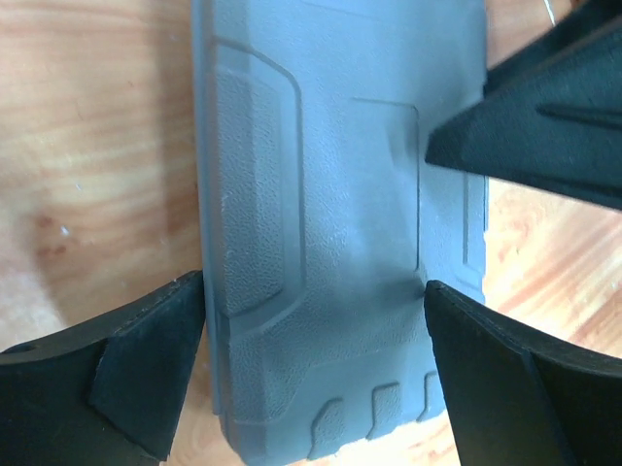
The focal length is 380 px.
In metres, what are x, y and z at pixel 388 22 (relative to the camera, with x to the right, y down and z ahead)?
(0.026, -0.077, 0.135)

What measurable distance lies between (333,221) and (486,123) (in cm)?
5.8

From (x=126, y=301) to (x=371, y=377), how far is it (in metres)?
0.10

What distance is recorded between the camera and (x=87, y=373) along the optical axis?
7.2 cm

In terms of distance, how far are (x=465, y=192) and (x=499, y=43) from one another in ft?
0.43

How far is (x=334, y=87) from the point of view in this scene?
0.417 ft

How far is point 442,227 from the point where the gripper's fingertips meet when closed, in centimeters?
5.5

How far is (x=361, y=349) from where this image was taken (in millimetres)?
138

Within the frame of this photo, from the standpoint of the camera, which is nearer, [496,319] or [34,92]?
[496,319]

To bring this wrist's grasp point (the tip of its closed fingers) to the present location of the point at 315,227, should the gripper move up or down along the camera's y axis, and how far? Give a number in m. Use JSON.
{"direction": "up", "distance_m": 0.021}

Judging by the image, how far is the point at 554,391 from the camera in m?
0.07

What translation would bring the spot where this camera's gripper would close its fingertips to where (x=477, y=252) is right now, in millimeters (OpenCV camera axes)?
(68, -12, 9)

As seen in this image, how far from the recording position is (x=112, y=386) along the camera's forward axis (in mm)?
81

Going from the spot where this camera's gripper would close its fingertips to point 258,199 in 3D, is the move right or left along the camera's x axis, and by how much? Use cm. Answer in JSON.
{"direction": "left", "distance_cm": 1.8}

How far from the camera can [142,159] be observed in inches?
5.77

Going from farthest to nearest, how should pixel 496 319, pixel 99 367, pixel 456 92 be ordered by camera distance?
pixel 456 92 > pixel 496 319 > pixel 99 367

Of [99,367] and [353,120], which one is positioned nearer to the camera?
[99,367]

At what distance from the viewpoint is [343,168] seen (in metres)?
0.13

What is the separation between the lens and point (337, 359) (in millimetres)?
134

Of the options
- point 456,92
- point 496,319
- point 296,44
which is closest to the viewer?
point 496,319

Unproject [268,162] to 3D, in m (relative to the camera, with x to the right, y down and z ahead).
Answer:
(-0.015, -0.023, 0.119)

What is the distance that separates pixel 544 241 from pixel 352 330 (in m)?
0.19

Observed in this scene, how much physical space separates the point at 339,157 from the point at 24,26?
0.12m

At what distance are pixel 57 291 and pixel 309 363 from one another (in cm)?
9.5

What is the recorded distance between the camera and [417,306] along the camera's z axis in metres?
0.15

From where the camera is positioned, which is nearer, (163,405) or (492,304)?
(163,405)

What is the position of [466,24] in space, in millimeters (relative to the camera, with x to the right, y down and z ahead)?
(61, -85, 151)
